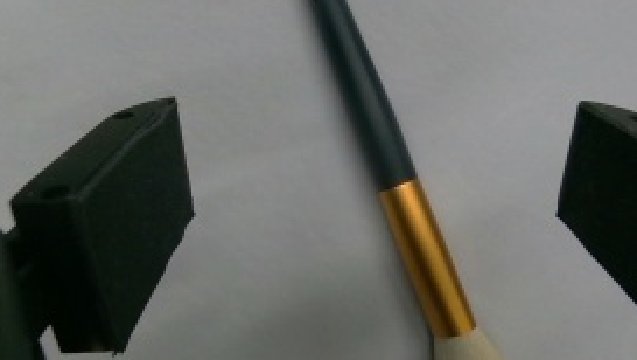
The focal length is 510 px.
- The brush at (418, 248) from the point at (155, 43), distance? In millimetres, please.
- 97mm
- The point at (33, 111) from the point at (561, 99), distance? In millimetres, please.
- 161mm
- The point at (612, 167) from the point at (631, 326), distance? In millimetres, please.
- 106mm
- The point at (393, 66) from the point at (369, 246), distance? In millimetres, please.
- 56mm
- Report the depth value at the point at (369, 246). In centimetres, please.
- 15.4cm
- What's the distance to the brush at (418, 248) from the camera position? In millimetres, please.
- 145mm
